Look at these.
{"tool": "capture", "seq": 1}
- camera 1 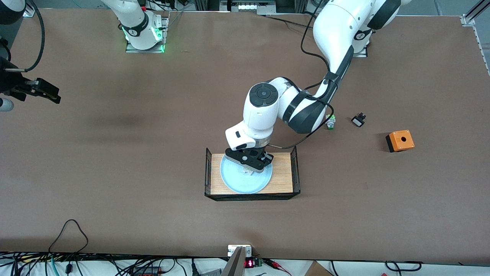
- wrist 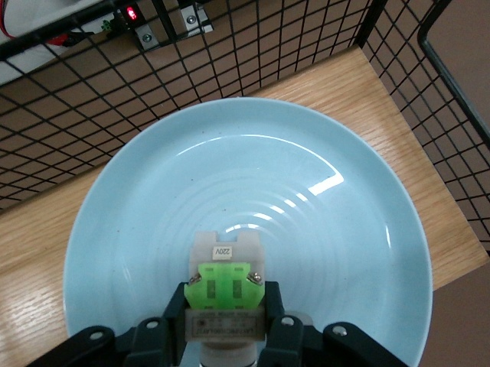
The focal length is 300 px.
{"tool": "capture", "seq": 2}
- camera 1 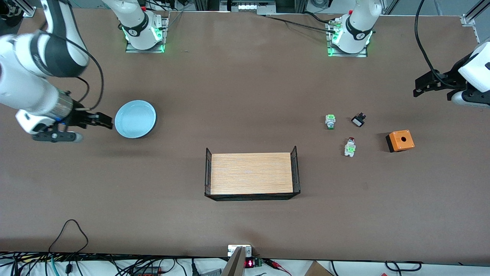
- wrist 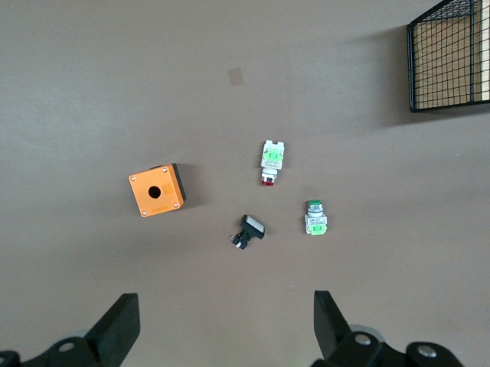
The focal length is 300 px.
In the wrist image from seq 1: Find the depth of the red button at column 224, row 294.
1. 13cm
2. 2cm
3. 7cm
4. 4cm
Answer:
1.
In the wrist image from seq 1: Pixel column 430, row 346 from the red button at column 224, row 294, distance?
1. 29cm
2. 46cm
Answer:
1.
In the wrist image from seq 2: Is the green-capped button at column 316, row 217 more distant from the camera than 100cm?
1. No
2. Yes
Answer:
1.
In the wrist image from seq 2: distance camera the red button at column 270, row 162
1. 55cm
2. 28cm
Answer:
1.
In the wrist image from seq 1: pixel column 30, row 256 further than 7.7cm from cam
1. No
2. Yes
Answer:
2.
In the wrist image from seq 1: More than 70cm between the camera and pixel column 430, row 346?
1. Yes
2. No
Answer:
2.
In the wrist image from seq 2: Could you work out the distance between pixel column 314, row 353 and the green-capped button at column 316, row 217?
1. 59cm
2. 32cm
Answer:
2.
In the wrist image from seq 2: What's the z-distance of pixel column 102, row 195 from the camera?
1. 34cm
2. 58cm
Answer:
2.
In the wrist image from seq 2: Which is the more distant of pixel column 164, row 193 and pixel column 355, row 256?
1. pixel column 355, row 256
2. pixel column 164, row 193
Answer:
1.
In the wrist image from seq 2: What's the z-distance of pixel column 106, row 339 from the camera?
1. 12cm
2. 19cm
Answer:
1.
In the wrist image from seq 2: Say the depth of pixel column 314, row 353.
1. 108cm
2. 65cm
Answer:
2.
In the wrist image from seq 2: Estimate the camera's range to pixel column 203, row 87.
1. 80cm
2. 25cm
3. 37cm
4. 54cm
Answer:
4.
